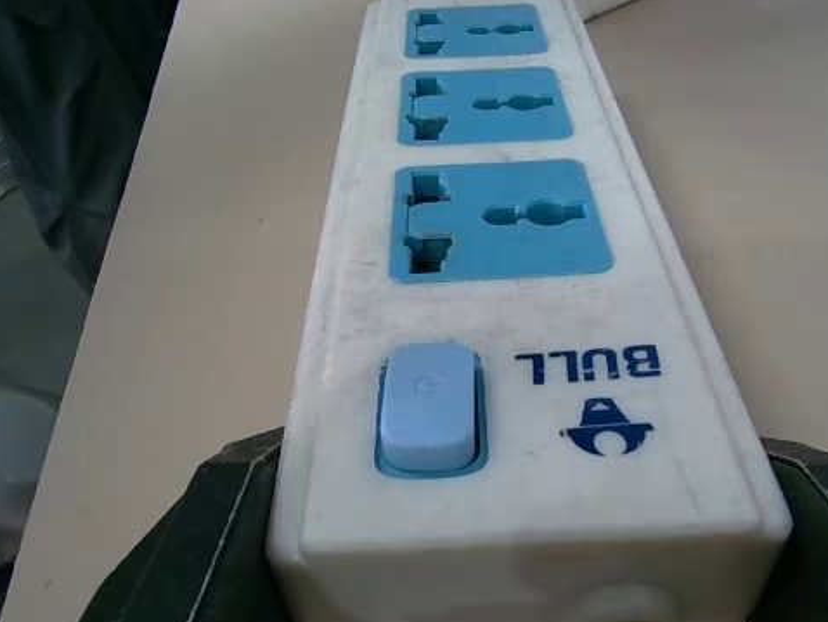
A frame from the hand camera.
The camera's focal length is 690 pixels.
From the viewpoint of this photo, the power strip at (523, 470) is seventy-four millimetres away.
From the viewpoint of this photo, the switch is seventy-seven millimetres away.
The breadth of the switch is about eleven millimetres.
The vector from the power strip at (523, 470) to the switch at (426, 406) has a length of thirteen millimetres.
